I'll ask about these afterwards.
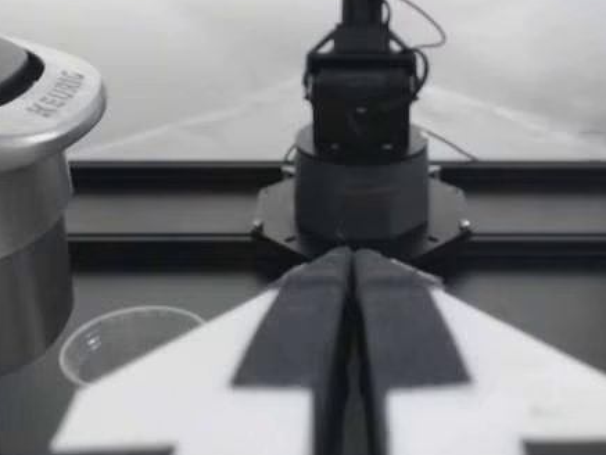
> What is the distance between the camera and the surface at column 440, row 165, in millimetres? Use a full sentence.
Relative to the camera, the surface at column 440, row 165 sits at a depth of 928 millimetres.
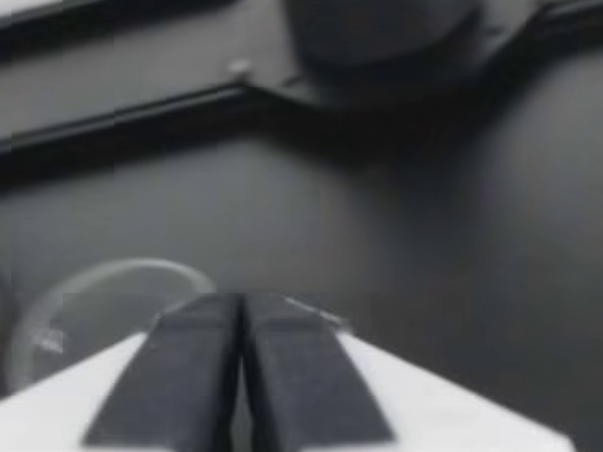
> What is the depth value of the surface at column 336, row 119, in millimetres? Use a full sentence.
The surface at column 336, row 119 has a depth from the camera of 630 millimetres.
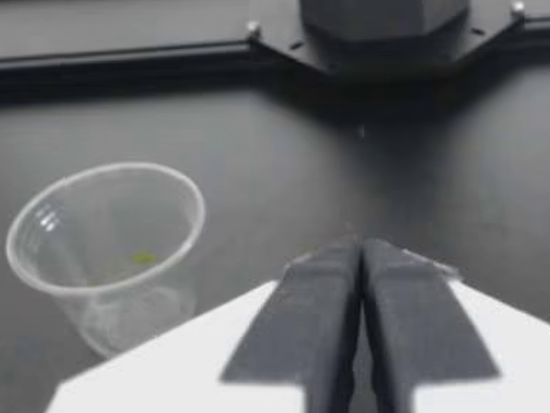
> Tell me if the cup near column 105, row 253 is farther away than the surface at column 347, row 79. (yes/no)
no
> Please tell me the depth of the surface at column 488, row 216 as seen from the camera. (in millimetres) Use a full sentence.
Looking through the camera, the surface at column 488, row 216 is about 515 millimetres away.
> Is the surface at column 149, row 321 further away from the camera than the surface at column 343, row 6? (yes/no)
no
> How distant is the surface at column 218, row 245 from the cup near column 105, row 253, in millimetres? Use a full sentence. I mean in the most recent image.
The 3D distance between the cup near column 105, row 253 and the surface at column 218, row 245 comes to 64 millimetres.
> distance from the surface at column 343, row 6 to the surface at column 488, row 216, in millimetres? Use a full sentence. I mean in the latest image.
The distance from the surface at column 343, row 6 to the surface at column 488, row 216 is 188 millimetres.
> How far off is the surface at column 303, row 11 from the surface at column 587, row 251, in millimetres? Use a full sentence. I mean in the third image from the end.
Taking depth into account, the surface at column 587, row 251 and the surface at column 303, row 11 are 418 millimetres apart.
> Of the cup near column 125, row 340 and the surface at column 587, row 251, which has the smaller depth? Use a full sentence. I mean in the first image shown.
Of the cup near column 125, row 340 and the surface at column 587, row 251, the one in front from the camera's view is the cup near column 125, row 340.
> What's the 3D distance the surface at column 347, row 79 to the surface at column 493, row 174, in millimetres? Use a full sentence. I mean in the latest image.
The estimated distance from the surface at column 493, row 174 to the surface at column 347, row 79 is 125 millimetres.
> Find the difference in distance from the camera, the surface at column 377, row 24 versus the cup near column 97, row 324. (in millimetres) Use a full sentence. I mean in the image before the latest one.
Depth-wise, the surface at column 377, row 24 exceeds the cup near column 97, row 324 by 118 millimetres.
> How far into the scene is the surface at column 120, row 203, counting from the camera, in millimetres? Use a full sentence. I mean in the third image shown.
The surface at column 120, row 203 lies at roughly 492 millimetres from the camera.
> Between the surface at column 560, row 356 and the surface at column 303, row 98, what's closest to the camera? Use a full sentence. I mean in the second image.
Of the surface at column 560, row 356 and the surface at column 303, row 98, the camera is closer to the surface at column 560, row 356.
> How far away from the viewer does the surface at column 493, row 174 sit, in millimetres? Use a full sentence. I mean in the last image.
The image puts the surface at column 493, row 174 at a depth of 542 millimetres.
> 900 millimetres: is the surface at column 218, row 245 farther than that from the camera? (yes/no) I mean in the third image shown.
no
